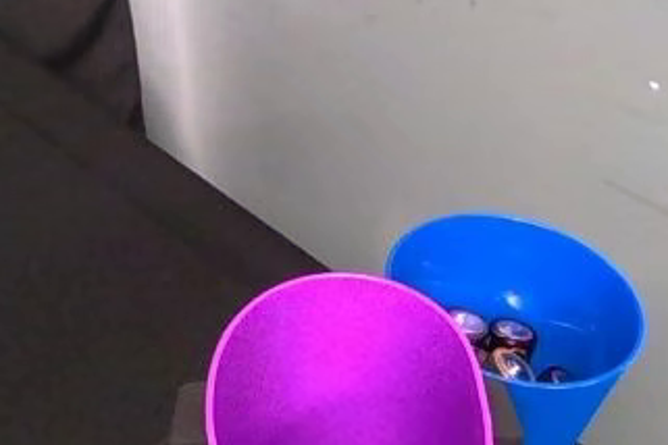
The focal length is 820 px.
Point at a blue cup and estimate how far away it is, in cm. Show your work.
Location: (494, 267)
Endpoints: (458, 214), (603, 402)
Span in pixels = √((603 − 458)² + (402 − 214)²) = 237 px
Actual span ≈ 6.3 cm
Depth = focal length × actual span ÷ span in pixels = 820 × 6.3 ÷ 237 = 21.8 cm
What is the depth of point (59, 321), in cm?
42.5
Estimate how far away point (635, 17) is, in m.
0.562
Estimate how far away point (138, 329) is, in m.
0.423
